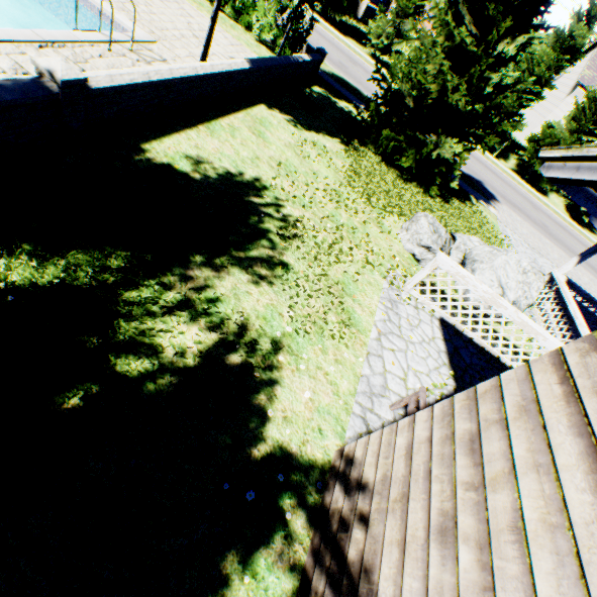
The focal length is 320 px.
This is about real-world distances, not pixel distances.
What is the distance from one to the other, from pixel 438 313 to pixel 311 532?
558 centimetres

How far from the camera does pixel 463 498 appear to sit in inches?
86.3

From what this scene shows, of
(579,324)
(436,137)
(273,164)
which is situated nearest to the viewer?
(273,164)

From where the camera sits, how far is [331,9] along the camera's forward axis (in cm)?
2631

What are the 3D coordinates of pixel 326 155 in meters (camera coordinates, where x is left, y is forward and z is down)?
(-0.84, 9.80, -4.31)

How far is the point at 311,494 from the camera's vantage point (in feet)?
12.0

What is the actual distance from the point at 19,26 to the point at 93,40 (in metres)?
3.64

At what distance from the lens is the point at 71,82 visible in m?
4.35

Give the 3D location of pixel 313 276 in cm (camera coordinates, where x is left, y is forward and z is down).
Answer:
(-28, 606, -41)

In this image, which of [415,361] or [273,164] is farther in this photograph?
[273,164]

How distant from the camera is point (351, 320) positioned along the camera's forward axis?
5.74 meters

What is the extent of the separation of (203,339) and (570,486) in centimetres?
360

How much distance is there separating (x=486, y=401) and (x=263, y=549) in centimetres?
250

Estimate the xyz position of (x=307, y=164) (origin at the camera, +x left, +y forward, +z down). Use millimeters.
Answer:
(-236, 8855, -3655)

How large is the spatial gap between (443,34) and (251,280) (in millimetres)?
9773

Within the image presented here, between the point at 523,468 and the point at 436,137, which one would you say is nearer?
the point at 523,468

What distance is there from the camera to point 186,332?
13.3ft

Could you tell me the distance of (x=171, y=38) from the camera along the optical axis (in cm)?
928

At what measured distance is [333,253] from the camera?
271 inches

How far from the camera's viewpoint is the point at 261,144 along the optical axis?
26.8ft

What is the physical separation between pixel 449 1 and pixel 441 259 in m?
8.10

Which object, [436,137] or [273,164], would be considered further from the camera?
[436,137]

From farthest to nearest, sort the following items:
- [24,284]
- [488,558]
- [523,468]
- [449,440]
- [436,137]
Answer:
[436,137]
[24,284]
[449,440]
[523,468]
[488,558]
